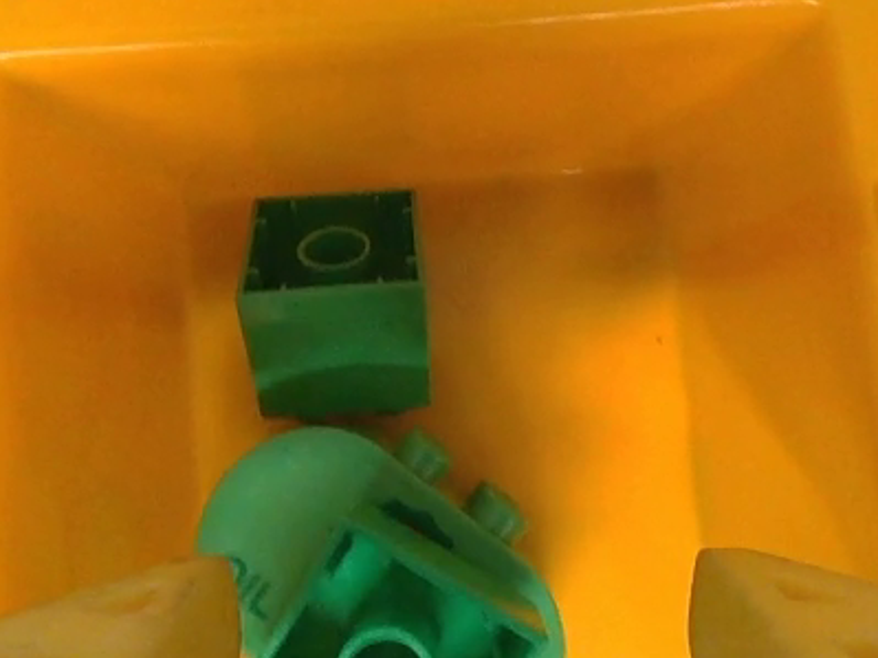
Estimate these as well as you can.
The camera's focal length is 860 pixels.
Horizontal direction for moving the small green plastic lego brick located at (383, 641) to the orange-yellow plastic bin located at (802, 179)? (left/right)
right
Which way, up or down in the image, would the orange-yellow plastic bin located at (802, 179) have to slide to end up at the small green plastic lego brick located at (383, 641)?
down
Would the gripper's fingertips be short of the orange-yellow plastic bin located at (802, 179) after a 2 centimeters push forward? (Y/N)
Y.
